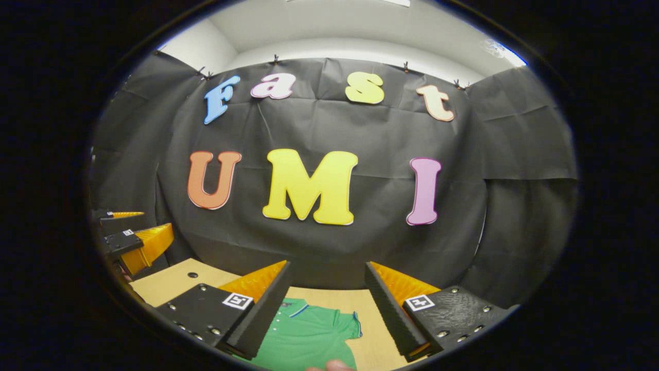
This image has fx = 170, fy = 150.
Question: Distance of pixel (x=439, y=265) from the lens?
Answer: 58.3 cm

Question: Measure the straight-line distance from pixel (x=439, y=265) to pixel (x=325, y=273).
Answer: 54.2 cm

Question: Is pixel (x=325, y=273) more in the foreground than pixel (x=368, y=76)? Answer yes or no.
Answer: Yes

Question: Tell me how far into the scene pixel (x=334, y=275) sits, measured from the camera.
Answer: 60.3 cm

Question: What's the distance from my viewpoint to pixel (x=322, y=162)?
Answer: 62.7 cm

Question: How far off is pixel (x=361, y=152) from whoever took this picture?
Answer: 63.3 cm

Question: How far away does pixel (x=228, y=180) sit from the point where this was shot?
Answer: 60.1 cm

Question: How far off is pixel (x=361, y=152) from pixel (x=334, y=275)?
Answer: 58.4 cm

